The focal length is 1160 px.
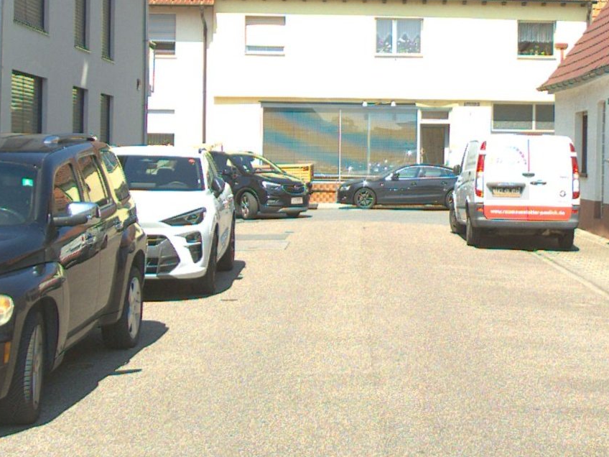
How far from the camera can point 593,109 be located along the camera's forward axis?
23.8m

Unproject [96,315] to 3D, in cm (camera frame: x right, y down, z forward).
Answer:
(-147, 58, 844)

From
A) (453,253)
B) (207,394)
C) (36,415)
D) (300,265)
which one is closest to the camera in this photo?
(36,415)

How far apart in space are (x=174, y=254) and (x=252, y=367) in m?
4.03

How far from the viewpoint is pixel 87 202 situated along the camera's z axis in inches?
323

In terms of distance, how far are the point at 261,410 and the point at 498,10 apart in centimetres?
3221

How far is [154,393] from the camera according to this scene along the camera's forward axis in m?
7.78

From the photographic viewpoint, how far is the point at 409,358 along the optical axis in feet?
28.6

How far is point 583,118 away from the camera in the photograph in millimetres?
25848

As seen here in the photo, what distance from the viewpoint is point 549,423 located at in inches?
267

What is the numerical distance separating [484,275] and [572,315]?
3662 mm

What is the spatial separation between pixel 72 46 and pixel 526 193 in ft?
26.2

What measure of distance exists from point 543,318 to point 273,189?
18.3 m

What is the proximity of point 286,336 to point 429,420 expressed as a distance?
10.9 ft

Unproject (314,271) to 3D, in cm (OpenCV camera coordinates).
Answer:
(13, 55, 1544)

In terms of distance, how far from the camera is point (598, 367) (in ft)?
28.3

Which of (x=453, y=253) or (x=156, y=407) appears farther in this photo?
(x=453, y=253)

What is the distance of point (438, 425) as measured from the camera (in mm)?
6808

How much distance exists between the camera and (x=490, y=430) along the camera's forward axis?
648cm

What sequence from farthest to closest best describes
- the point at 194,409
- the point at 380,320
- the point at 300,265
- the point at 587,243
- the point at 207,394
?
the point at 587,243 > the point at 300,265 > the point at 380,320 > the point at 207,394 > the point at 194,409

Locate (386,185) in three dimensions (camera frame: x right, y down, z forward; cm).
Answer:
(249, -125, 3538)

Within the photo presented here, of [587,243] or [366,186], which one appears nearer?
[587,243]

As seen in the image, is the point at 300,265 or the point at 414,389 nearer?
the point at 414,389
